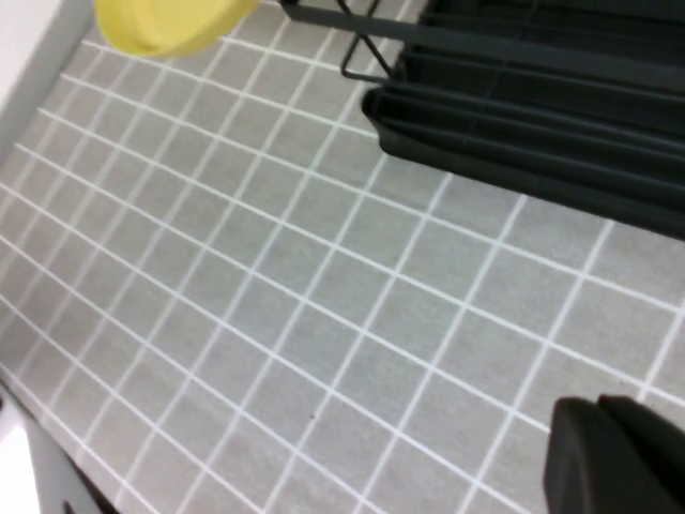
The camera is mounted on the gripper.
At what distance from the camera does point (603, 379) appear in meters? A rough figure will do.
0.31 m
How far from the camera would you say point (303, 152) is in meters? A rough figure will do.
0.44 m
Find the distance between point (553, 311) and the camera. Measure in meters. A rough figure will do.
0.33 m
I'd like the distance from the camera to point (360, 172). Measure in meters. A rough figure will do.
0.41 m
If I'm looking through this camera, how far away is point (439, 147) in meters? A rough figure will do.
0.37 m
